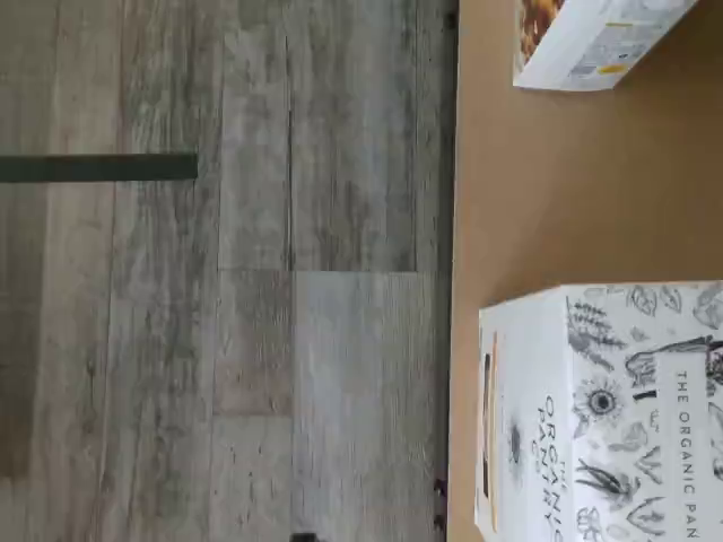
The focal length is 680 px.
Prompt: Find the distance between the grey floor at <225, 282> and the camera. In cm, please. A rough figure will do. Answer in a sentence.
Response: Looking through the camera, the grey floor at <225, 282> is about 47 cm away.

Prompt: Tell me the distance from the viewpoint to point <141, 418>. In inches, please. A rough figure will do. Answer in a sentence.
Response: Measured from the camera, point <141, 418> is 18 in away.

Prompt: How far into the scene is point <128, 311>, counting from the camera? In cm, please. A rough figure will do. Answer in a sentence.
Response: In this image, the depth of point <128, 311> is roughly 46 cm.

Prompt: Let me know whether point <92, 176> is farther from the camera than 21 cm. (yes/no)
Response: Yes.

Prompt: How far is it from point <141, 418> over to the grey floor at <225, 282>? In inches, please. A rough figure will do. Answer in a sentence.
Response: A straight line from point <141, 418> to the grey floor at <225, 282> would be 4 in long.

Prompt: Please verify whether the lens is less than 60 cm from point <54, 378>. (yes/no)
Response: Yes.

